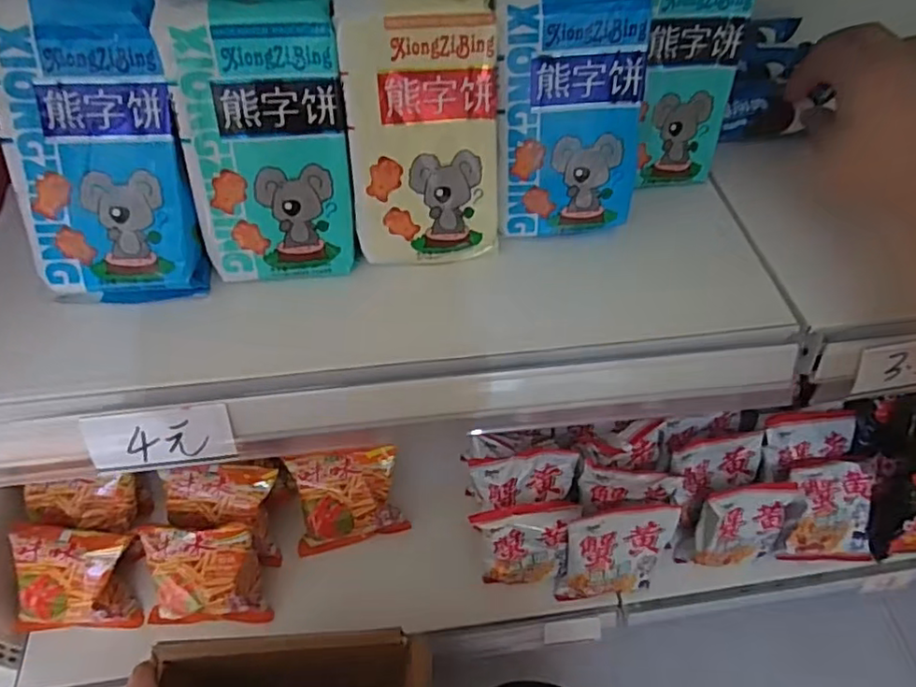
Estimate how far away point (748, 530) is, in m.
0.74
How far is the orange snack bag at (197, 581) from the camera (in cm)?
71.4
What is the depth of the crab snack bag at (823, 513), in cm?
77.7
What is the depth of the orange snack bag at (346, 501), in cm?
76.9
